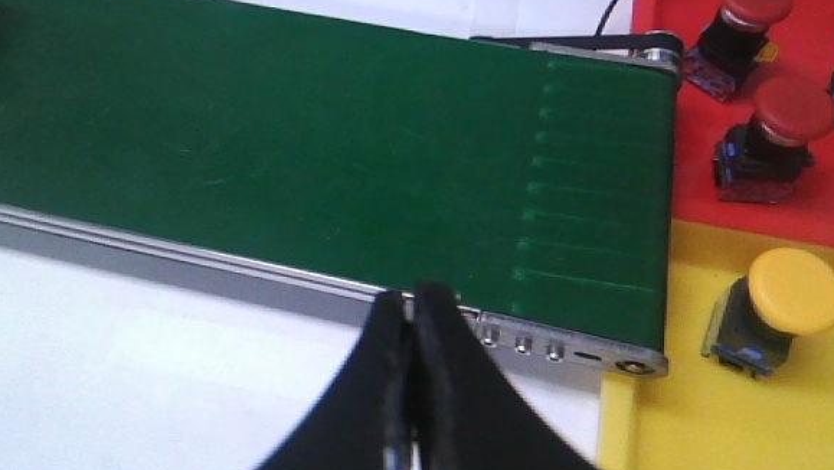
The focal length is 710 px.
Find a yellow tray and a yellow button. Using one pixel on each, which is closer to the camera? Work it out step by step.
Yellow tray: pixel (706, 439), depth ≈ 33.9 cm
Yellow button: pixel (795, 291), depth ≈ 29.6 cm
Comparison: 29.6 < 33.9
Closer to the camera: yellow button
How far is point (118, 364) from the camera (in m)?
0.371
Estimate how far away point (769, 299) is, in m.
0.295
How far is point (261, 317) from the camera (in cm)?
38.1
